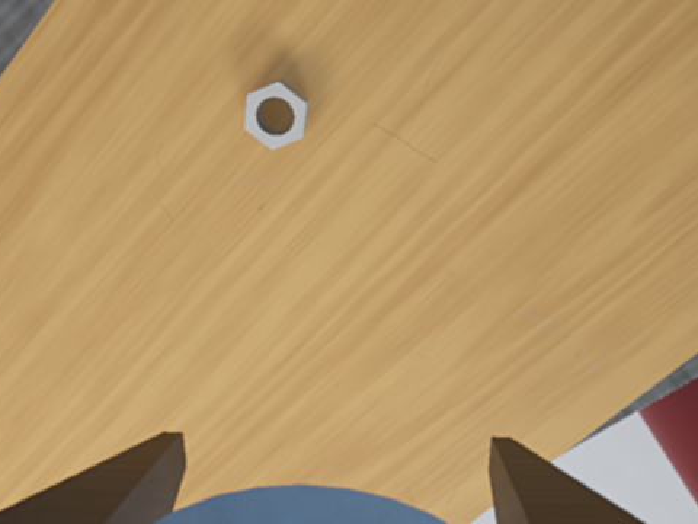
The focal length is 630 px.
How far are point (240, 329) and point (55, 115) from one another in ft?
0.330

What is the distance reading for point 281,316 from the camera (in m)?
0.248

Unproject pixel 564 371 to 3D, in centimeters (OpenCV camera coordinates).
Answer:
(8.7, 4.4, 25.2)

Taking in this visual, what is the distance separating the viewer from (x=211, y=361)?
0.257m

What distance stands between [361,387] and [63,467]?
136 millimetres

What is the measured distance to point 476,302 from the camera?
242mm

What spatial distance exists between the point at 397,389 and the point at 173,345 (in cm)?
9.1

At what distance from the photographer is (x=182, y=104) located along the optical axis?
0.219 metres

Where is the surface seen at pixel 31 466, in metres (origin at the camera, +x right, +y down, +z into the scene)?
(-0.137, 0.088, 0.280)

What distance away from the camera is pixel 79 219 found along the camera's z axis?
0.236 m

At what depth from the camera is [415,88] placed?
0.700 feet

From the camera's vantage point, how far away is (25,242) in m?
0.241

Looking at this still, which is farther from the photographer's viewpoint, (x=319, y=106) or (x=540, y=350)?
(x=540, y=350)

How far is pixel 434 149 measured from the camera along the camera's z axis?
221 millimetres

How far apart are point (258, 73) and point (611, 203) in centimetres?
13.2

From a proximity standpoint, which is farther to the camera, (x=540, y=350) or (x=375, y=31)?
(x=540, y=350)

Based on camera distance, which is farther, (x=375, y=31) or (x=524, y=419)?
(x=524, y=419)
